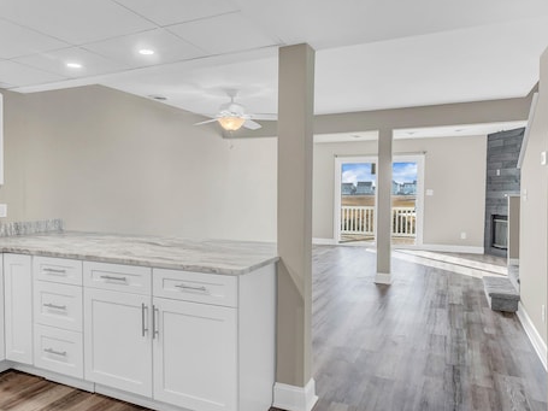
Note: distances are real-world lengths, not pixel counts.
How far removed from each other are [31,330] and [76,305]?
0.48 metres

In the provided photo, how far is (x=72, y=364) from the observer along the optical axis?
2528 millimetres

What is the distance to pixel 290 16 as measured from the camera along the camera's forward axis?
207 centimetres

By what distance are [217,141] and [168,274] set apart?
459cm

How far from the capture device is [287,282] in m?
2.45

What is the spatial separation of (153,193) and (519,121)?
15.4 ft

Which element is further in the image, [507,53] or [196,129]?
[196,129]

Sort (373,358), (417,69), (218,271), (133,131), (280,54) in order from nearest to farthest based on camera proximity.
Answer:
(218,271)
(280,54)
(373,358)
(417,69)
(133,131)

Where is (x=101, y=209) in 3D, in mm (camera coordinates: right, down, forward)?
(-1840, 39, 4131)

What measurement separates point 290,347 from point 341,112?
4.05 metres

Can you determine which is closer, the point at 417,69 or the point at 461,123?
the point at 417,69

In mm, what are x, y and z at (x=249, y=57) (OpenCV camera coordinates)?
(-165, -994, 2639)

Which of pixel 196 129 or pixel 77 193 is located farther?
pixel 196 129

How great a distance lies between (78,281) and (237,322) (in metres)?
1.16

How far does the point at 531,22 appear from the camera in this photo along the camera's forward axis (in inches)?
108

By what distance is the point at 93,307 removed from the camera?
96.3 inches

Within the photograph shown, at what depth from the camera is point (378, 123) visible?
5.59 m

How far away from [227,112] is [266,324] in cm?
285

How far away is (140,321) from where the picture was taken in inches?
90.6

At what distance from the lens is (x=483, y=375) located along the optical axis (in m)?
2.92

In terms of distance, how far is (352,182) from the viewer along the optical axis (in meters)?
9.54

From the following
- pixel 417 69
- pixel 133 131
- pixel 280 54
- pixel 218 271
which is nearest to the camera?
pixel 218 271

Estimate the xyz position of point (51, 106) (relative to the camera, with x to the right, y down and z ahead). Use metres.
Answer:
(-2.13, -0.94, 3.68)
